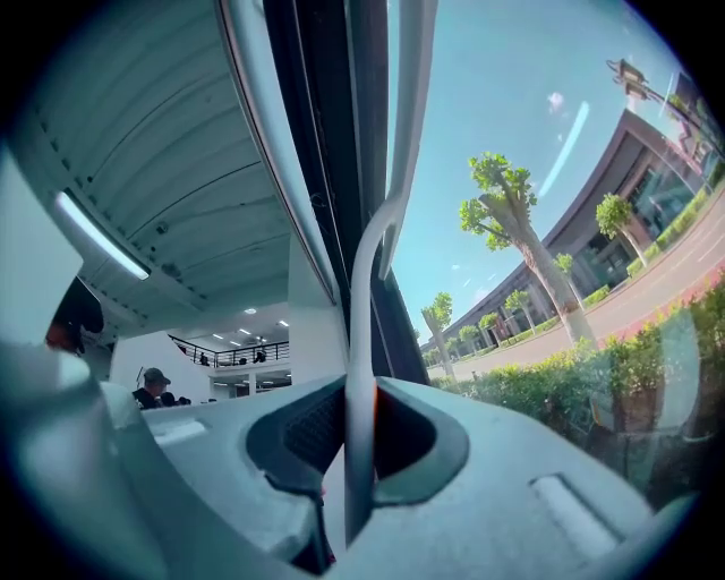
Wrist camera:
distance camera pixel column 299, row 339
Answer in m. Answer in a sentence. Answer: Pixel column 299, row 339 has a depth from the camera of 0.62 m.
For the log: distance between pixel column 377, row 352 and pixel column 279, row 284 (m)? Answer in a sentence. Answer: Going straight from pixel column 377, row 352 to pixel column 279, row 284 covers 1.92 m.
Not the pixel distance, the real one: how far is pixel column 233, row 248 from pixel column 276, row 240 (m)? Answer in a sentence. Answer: The estimated distance from pixel column 276, row 240 to pixel column 233, row 248 is 0.46 m.
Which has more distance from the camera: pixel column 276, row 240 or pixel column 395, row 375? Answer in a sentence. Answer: Given pixel column 395, row 375 and pixel column 276, row 240, the farther one from the lens is pixel column 276, row 240.
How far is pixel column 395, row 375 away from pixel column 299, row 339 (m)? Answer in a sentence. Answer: distance from pixel column 395, row 375 to pixel column 299, row 339 is roughly 0.38 m
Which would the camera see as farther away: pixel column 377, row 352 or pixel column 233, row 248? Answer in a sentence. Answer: Between pixel column 233, row 248 and pixel column 377, row 352, the one that lies farther from the camera is pixel column 233, row 248.
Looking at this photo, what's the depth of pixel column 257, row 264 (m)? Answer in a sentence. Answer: The distance between the lens and pixel column 257, row 264 is 1.72 m.
